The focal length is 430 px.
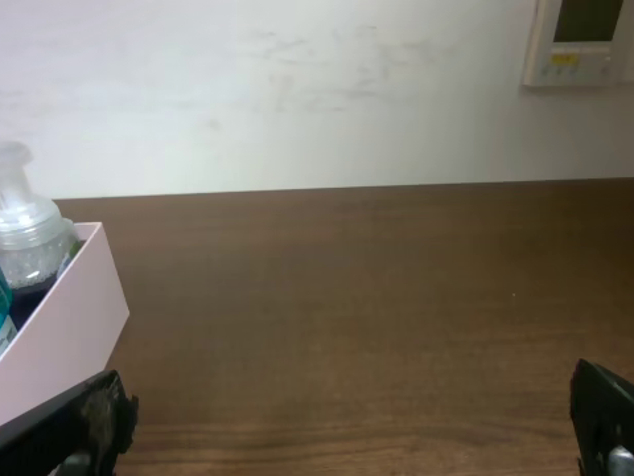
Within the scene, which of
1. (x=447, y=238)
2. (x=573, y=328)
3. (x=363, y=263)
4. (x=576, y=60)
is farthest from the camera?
(x=576, y=60)

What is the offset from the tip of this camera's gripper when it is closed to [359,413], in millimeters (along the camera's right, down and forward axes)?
(27, 84, 194)

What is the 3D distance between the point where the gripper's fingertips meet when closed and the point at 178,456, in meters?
0.21

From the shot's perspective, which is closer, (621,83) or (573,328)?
(573,328)

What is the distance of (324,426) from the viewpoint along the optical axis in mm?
281

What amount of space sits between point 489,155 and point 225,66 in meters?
0.39

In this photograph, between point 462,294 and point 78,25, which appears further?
point 78,25

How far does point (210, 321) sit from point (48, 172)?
1.284 ft

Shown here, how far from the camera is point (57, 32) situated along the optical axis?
517mm

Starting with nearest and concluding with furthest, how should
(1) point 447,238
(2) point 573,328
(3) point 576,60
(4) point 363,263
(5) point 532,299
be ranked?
(2) point 573,328 < (5) point 532,299 < (4) point 363,263 < (1) point 447,238 < (3) point 576,60

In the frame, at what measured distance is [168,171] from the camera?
607 millimetres

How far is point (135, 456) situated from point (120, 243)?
286 mm

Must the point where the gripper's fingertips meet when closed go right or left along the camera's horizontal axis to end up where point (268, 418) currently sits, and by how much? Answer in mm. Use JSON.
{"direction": "left", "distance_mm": 35}

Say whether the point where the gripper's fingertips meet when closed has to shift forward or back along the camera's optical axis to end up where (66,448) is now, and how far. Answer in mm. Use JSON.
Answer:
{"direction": "back", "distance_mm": 19}

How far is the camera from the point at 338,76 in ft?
1.84

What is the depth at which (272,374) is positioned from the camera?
12.58 inches

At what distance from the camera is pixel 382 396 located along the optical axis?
0.30 m

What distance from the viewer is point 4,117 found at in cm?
56.0

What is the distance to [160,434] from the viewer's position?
27.8 centimetres

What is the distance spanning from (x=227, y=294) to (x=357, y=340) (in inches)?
5.27

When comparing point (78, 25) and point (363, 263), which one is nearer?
point (363, 263)

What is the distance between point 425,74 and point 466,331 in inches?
14.30

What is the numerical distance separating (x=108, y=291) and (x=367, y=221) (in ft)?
1.00

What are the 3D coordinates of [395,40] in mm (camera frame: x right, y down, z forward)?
(101, -253, 544)

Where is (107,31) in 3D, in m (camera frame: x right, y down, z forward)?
(-0.252, -0.249, 0.520)

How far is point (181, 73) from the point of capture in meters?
0.55

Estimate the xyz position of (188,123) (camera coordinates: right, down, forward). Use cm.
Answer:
(-17.2, -15.3, 57.8)
